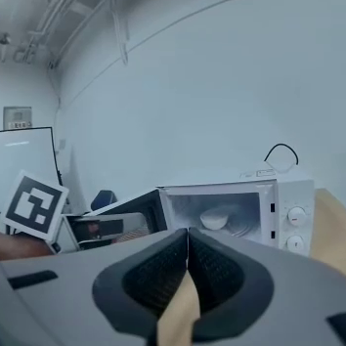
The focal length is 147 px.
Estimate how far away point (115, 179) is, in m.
1.341
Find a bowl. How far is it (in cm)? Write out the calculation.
Pixel: (214, 219)
Opposite edges: (200, 220), (228, 217)
Size in pixels = √((228 - 200)² + (220 - 217)²) = 28 px
Actual size ≈ 9.1 cm
Depth = focal length × actual size / size in pixels = 147 × 9.1 / 28 = 47.8 cm
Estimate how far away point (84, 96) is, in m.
1.453
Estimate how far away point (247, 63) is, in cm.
76.5
